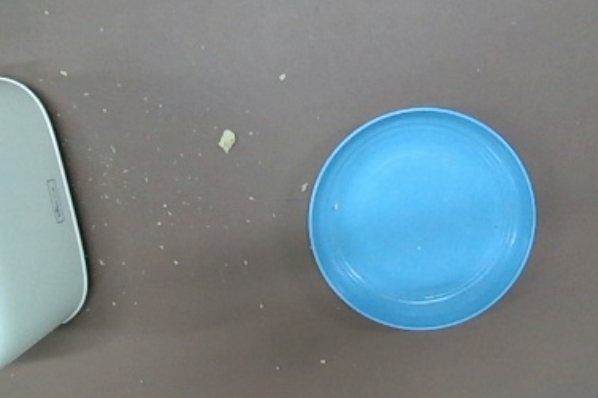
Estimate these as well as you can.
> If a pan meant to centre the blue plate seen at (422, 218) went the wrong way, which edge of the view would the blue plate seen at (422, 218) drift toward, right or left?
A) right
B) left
A
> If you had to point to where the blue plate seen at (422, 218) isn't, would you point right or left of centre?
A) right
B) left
B
